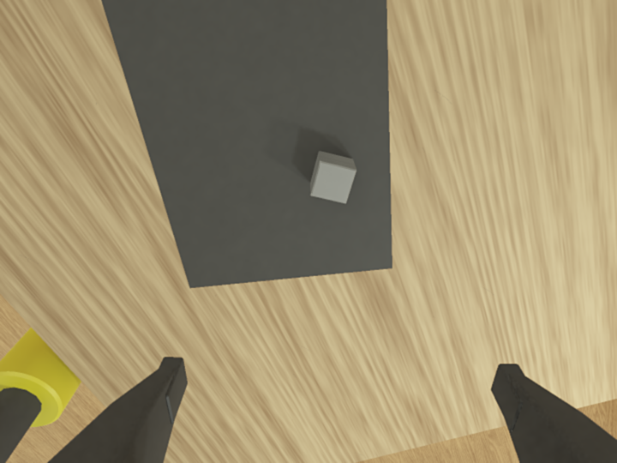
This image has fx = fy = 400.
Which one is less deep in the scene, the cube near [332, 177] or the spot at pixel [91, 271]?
the cube near [332, 177]
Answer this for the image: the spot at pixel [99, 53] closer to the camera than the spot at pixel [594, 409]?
yes
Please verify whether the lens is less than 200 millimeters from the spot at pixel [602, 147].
no
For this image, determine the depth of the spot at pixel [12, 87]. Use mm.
312 millimeters
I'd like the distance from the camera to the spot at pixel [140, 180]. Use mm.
348 millimeters
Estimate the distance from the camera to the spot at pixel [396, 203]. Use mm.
359 millimeters
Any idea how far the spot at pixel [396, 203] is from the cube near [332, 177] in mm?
77 millimeters
